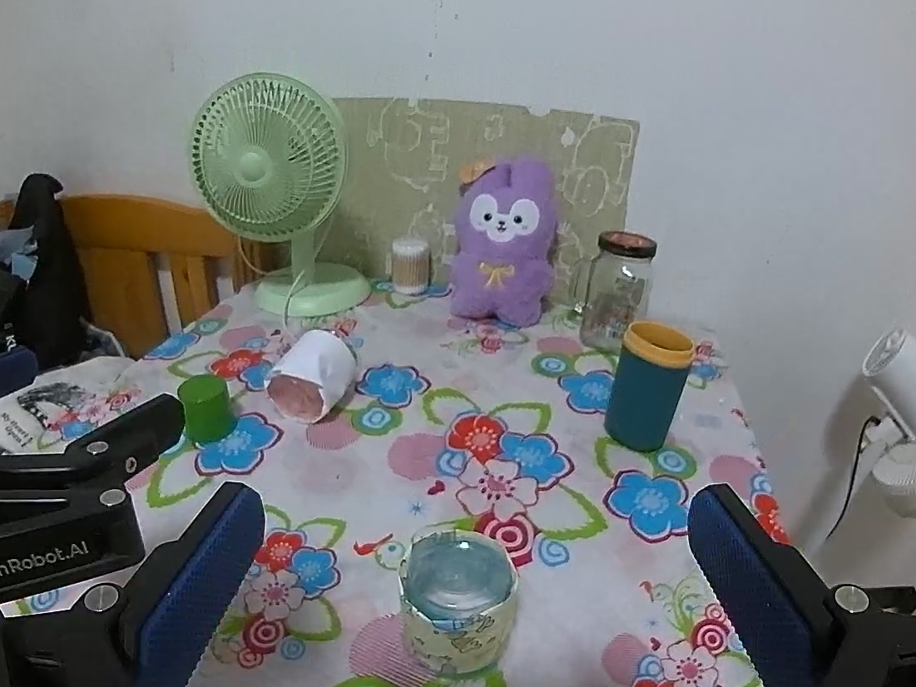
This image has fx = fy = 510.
Would shoving the teal cup rightward bring it closer to the middle of the picture? Answer: No
Which way, right or left in the camera's view, would the teal cup move if kicked on the side turned away from the purple plush? Answer: Left
If a waterline drawn on the image rose steadily from its bottom edge, which of the purple plush or the teal cup would it reach first? Answer: The teal cup
Treating the picture as a map oriented with south at the top, which is further south: the purple plush or the teal cup? Answer: The purple plush
Would a computed width ratio of the teal cup over the purple plush below one be a mistake? Answer: No
